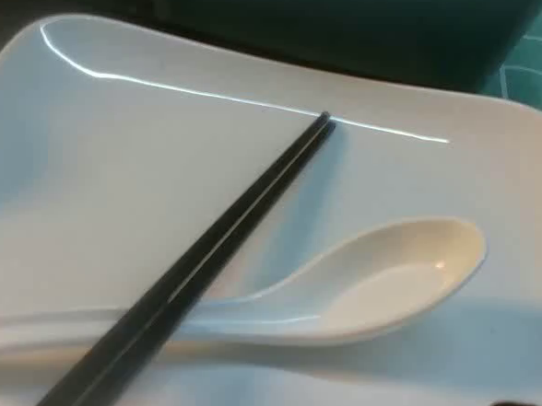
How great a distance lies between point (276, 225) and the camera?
315 millimetres

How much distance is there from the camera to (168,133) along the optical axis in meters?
0.34

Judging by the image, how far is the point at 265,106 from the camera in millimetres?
361

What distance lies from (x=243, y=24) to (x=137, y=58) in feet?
0.22

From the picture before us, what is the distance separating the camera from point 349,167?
34.5cm

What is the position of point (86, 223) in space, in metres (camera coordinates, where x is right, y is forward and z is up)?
(-0.066, 0.302, -0.007)

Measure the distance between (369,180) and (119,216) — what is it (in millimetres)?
102

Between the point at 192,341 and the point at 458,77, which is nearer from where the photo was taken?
the point at 192,341

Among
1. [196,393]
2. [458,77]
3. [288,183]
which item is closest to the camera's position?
[196,393]

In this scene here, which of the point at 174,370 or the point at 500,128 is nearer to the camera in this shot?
the point at 174,370

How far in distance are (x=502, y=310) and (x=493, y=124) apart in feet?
0.30

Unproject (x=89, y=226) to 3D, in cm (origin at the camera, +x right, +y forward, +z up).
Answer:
(-6.4, 30.0, -0.9)

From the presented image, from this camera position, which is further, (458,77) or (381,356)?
(458,77)

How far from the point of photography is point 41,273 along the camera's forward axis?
0.921ft

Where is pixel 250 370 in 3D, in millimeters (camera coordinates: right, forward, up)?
(-7, 263, -53)

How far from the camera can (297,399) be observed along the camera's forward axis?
25.7 centimetres

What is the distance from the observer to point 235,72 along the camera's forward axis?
0.36 meters

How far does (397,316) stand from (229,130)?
12.1 centimetres

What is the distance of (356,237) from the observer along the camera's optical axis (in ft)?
0.96

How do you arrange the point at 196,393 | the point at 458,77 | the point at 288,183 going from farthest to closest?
the point at 458,77, the point at 288,183, the point at 196,393

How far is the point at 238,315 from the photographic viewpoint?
10.82 inches

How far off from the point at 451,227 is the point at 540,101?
0.17 meters

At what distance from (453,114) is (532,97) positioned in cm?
8.7
